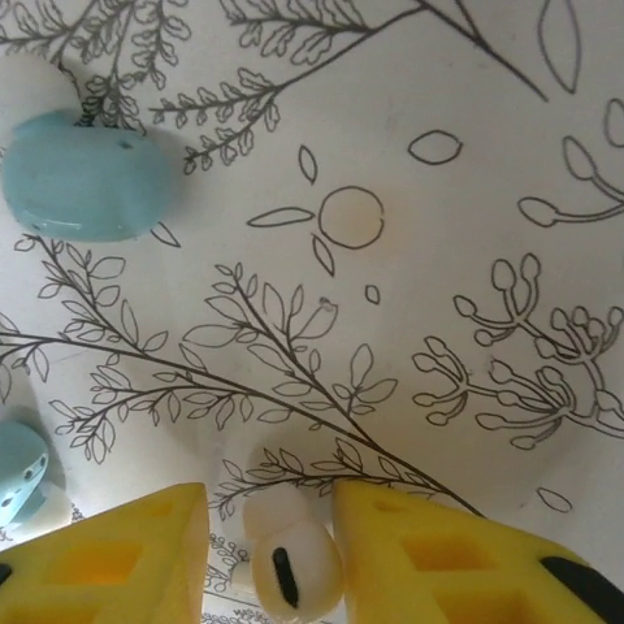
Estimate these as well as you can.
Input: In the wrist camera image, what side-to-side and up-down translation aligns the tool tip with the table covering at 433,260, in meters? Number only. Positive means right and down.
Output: +0.02, -0.05
